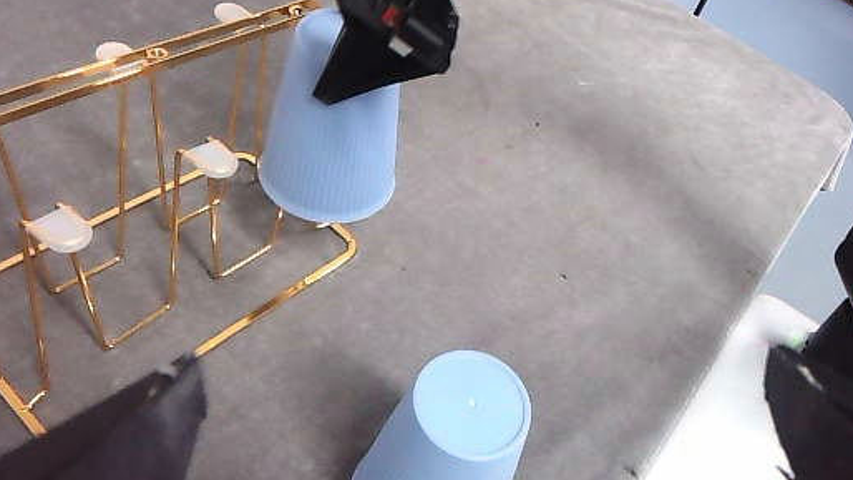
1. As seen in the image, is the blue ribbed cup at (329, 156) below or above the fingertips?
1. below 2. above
2
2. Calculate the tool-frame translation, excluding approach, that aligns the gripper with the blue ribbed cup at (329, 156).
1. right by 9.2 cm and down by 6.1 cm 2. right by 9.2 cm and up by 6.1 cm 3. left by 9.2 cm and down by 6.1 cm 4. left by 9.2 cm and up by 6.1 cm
3
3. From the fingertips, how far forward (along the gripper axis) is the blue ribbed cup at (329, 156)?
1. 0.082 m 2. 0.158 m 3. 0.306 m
3
